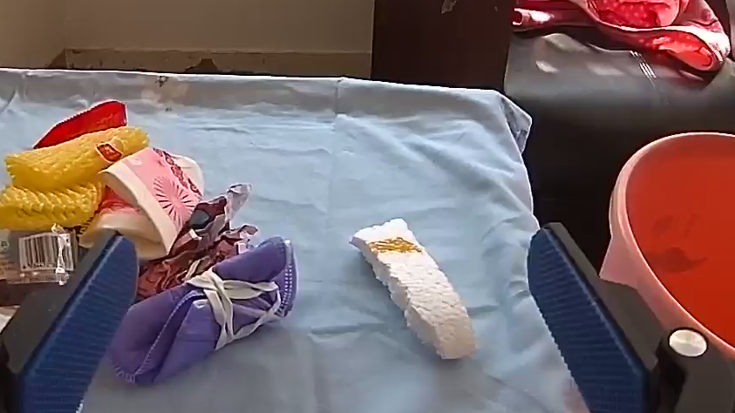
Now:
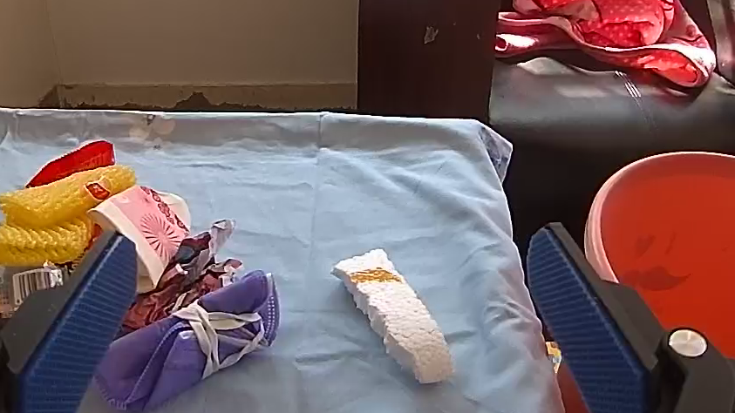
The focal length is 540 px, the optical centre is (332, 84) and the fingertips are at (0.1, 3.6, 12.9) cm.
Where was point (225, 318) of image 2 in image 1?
[241, 287]
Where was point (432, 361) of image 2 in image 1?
[455, 336]
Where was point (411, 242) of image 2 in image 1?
[431, 213]
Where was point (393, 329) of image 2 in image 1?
[415, 302]
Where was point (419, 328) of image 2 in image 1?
[442, 301]
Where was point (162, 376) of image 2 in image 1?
[174, 347]
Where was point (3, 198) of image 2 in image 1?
[10, 159]
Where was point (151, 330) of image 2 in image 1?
[163, 298]
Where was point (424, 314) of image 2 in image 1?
[446, 286]
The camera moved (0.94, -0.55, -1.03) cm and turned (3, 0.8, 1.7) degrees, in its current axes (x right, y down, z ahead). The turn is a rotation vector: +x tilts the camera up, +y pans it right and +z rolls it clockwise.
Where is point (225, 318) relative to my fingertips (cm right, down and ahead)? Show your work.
Match in image 1: (241, 287)
Lens distortion: too large to triangulate
Estimated depth ≈ 23.7 cm
Right of the camera ≈ -5.1 cm
Down from the camera ≈ 11.2 cm
From the fingertips = (right, down, depth) - fingertips = (-5.1, 11.2, 23.7) - (0.1, 3.6, 12.9) = (-5.2, 7.6, 10.8) cm
If I closed now, would that point be between the fingertips? no
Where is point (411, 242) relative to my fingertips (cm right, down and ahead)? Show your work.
Match in image 1: (431, 213)
Lens distortion: small
Corrected for the turn = (431, 213) rotated by (-3, -0.8, -1.7) degrees = (429, 240)
Disparity in x = 429 - 411 = 18 px
Pixels from centre = 429 - 332 = 97 px
Depth = (focal length * move right - pixels from centre * move ahead) / disparity = (540 * 0.94 - 97 * (-1.03)) / 18 = (507.6 - (-99.91)) / 18 = 607.51 / 18 = 33.8 cm
Right of the camera ≈ 5.1 cm
Down from the camera ≈ 10.3 cm
From the fingertips = (right, down, depth) - fingertips = (5.1, 10.3, 33.8) - (0.1, 3.6, 12.9) = (5.0, 6.7, 20.9) cm
If I closed now, would that point be between the fingertips? no
